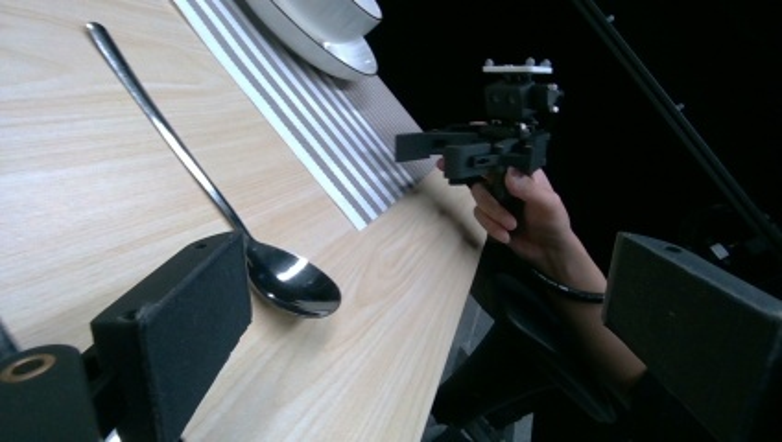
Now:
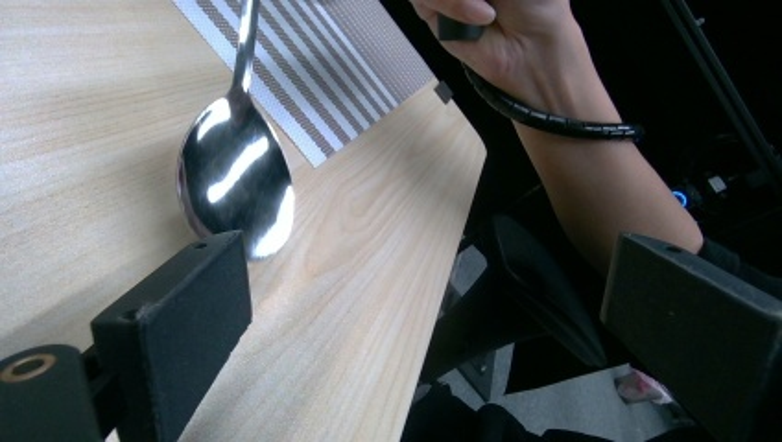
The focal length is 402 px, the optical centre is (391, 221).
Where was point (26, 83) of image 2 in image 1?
[204, 179]
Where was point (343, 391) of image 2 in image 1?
[385, 386]
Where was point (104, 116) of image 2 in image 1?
[239, 197]
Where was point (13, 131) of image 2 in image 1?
[201, 207]
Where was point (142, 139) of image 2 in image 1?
[259, 211]
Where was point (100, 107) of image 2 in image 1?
[237, 192]
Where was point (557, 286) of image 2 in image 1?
[560, 340]
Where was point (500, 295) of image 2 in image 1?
[508, 347]
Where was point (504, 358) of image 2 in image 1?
[524, 433]
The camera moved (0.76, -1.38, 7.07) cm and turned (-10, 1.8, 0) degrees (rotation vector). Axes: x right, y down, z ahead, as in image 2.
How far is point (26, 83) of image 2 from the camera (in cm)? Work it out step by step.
In image 1: (204, 179)
Lens distortion: small
Without the rotation = (204, 179) rotated by (10, -1.8, 0) degrees = (182, 105)
Disparity in x = 182 − 26 = 156 px
Pixels from centre = 182 − 391 = -209 px
Depth = (focal length × move right − pixels from centre × move ahead) ÷ disparity = (402 × 0.76 − (-209) × 7.07) ÷ 156 = (305.52 − (-1477.63)) ÷ 156 = 1783.15 ÷ 156 = 11.4 cm
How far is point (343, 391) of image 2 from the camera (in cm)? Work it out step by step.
In image 1: (385, 386)
Lens distortion: small
Without the rotation = (385, 386) rotated by (10, -1.8, 0) degrees = (373, 309)
Disparity in y = 309 − 391 = -82 px
Pixels from centre = 309 − 221 = 88 px
Depth = (focal length × move down − pixels from centre × move ahead) ÷ disparity = (402 × (-1.38) − 88 × 7.07) ÷ (-82) = (-554.76 − 622.16) ÷ (-82) = -1176.92 ÷ (-82) = 14.4 cm
